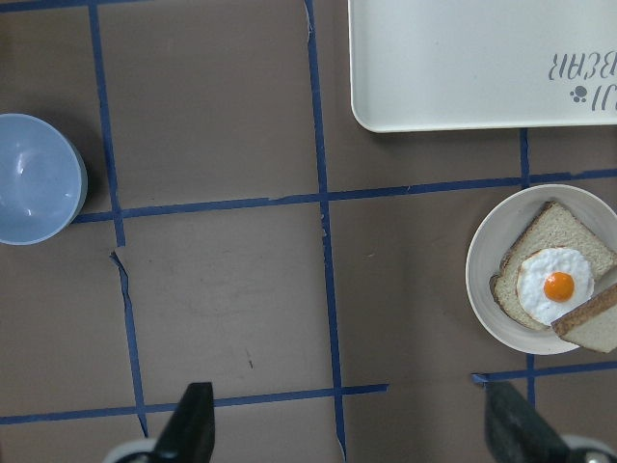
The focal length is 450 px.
Q: If I poke the plate at [497, 231] on its left side, will it slide toward the centre of the photo?
A: No.
Q: For someone standing behind the camera and looking the same way, is the plate at [497, 231] to their left or right?
A: Right.
